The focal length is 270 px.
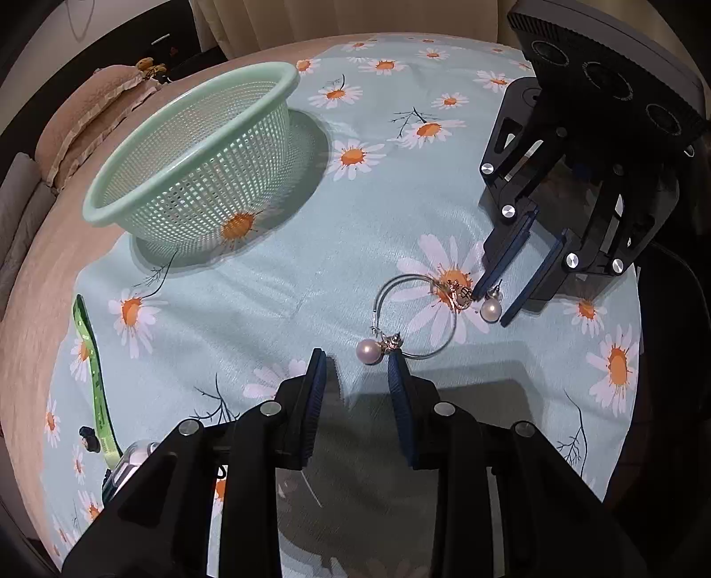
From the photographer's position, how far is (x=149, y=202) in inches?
4.45

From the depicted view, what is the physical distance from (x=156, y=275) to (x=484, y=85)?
39.3 cm

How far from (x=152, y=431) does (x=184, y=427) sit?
10.6 centimetres

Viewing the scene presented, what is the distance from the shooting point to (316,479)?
0.327ft

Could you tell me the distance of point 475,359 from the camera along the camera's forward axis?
116 mm

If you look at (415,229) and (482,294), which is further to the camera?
(415,229)

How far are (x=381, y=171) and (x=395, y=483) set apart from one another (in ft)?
0.629

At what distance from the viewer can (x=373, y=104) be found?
0.237 m

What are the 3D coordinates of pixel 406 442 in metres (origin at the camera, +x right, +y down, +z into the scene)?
(0.016, 0.048, 0.076)

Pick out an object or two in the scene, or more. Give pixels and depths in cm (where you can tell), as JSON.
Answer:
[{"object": "mint-green mesh basket", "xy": [191, 147]}, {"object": "green lanyard strap", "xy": [96, 378]}, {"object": "gold charm", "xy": [460, 296], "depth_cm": 13.2}, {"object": "thin silver bangle", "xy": [416, 316]}]

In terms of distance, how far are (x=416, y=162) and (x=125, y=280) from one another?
0.247 meters

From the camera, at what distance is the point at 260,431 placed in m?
0.065

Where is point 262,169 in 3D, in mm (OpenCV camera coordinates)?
(-63, -82, 166)

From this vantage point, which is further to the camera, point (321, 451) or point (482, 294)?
point (482, 294)

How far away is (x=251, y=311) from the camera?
14.5 cm

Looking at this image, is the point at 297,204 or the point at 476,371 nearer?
the point at 476,371

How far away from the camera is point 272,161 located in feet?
0.570

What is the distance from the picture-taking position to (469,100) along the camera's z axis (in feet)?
0.735
